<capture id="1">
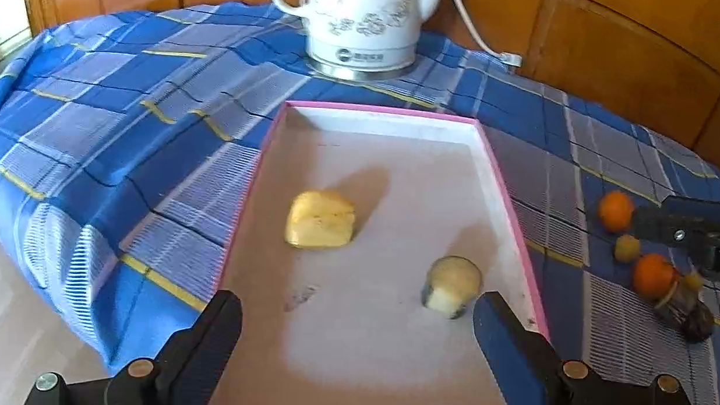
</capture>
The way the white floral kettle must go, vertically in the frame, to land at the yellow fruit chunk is down.
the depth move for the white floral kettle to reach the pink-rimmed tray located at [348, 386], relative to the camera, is closer
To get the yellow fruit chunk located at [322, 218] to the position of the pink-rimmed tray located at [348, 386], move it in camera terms 0.017 m right, 0.089 m down and 0.055 m back.
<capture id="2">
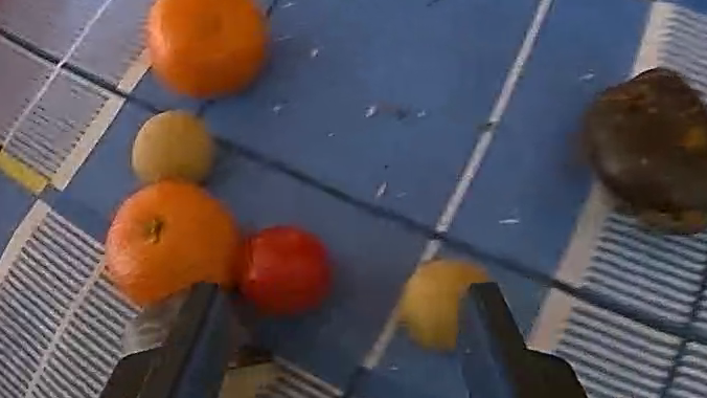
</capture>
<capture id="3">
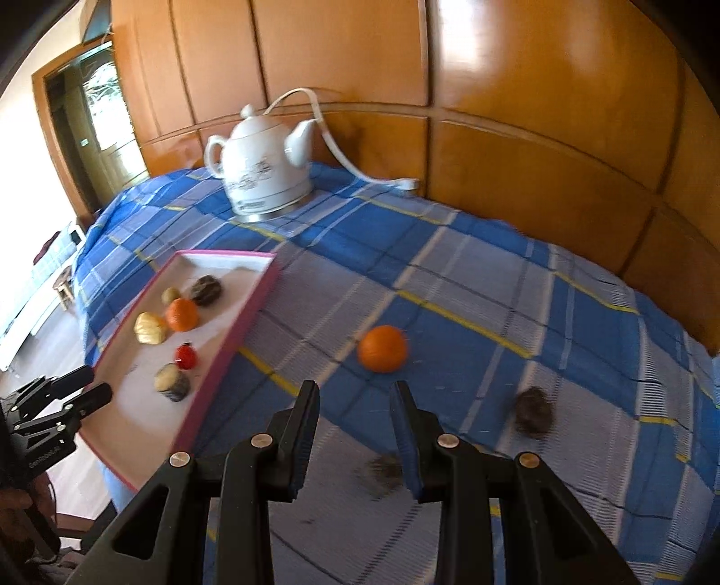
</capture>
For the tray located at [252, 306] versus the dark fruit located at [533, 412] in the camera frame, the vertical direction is up.
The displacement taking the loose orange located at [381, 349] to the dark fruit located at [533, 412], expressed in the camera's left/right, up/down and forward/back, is 0.124 m right, 0.051 m down and 0.045 m back.
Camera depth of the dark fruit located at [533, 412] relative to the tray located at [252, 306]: closer.
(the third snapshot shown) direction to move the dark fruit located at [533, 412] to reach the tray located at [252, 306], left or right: left
